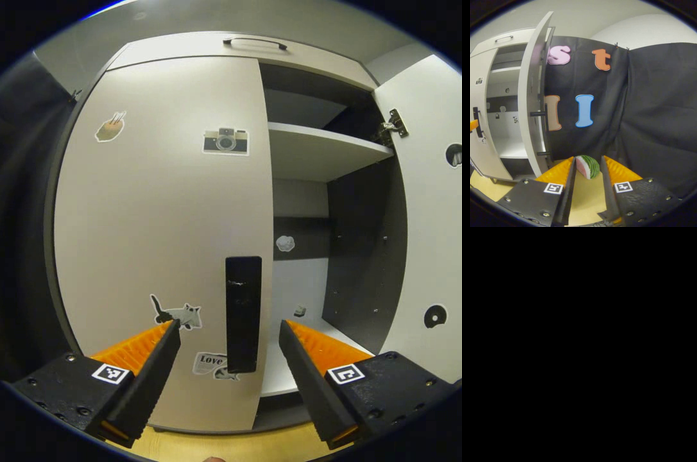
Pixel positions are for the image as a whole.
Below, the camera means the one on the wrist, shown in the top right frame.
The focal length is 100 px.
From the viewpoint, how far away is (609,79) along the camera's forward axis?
0.784 metres

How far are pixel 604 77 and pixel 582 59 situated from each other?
9.47 inches

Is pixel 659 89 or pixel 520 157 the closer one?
pixel 520 157

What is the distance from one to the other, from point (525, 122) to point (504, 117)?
1.836 ft

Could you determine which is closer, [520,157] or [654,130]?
[520,157]

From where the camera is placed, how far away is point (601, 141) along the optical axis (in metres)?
0.851

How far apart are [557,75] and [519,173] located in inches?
31.70

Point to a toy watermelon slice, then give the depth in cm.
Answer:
[592, 166], 55.8 cm

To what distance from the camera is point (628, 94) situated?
801mm

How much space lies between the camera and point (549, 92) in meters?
0.660

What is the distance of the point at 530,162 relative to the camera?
0.453 ft

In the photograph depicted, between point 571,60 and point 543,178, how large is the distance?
81.0 cm

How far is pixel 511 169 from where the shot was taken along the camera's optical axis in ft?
1.386

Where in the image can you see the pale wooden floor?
(580, 201)

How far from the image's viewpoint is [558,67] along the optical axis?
25.88 inches

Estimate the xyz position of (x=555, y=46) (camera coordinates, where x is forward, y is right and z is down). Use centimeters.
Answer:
(61.3, -23.4, -61.1)

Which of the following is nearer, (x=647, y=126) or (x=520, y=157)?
(x=520, y=157)

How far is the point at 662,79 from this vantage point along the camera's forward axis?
0.501 m

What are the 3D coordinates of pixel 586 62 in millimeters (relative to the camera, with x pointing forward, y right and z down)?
(716, 17, -460)
